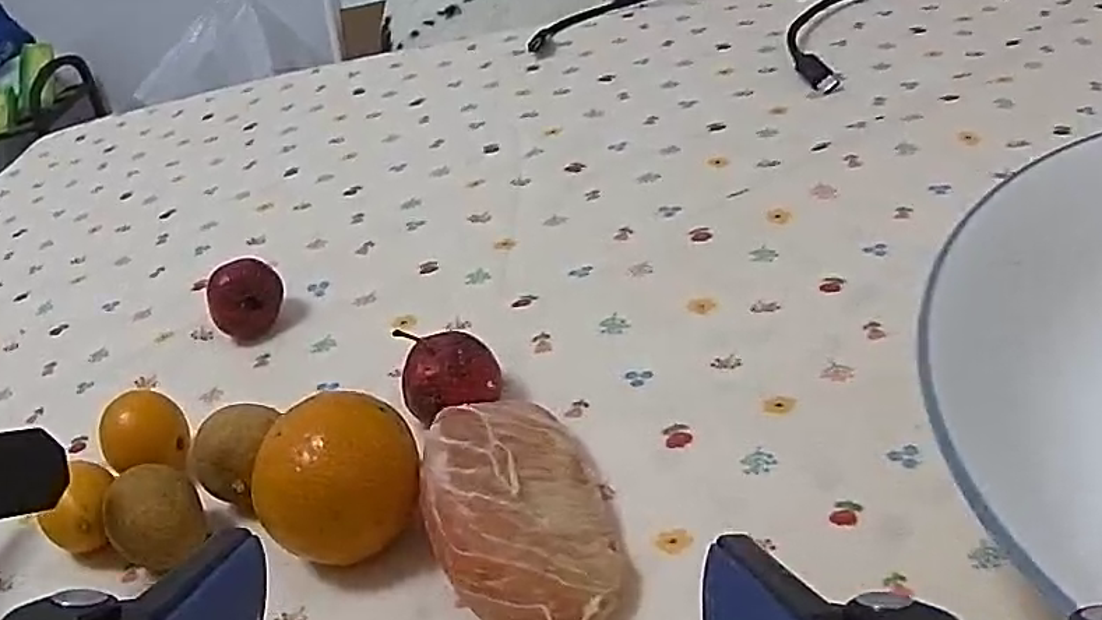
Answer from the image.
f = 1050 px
### If the wrist camera were rolled a half turn about its viewing axis before the shot, which side of the peeled pomelo segment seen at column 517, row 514 would the large orange seen at column 338, row 464 appear on, right or left?
Right

### Viewed in portrait after a clockwise quarter-turn, does the large orange seen at column 338, row 464 lie toward the top or bottom?
Top

### In pixel coordinates with the origin at the top-left and y increasing downward, which has the larger y value: the red fruit seen at column 447, row 369 or the large orange seen at column 338, row 464?
The large orange

